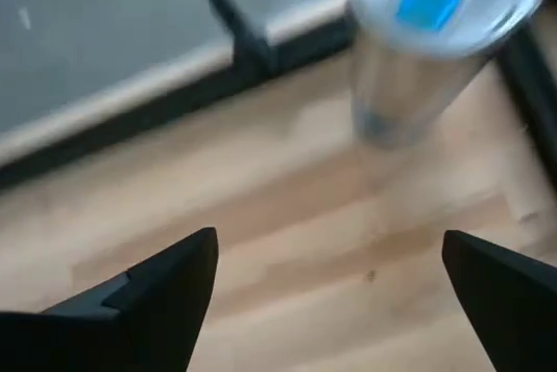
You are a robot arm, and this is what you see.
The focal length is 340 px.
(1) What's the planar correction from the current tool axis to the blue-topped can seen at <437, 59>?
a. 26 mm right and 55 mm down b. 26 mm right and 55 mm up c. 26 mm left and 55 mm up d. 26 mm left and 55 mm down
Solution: b. 26 mm right and 55 mm up
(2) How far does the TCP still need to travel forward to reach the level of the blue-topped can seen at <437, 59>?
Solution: 6 mm
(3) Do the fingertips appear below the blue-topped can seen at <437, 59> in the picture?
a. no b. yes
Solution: b. yes
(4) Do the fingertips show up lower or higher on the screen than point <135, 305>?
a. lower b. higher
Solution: b. higher
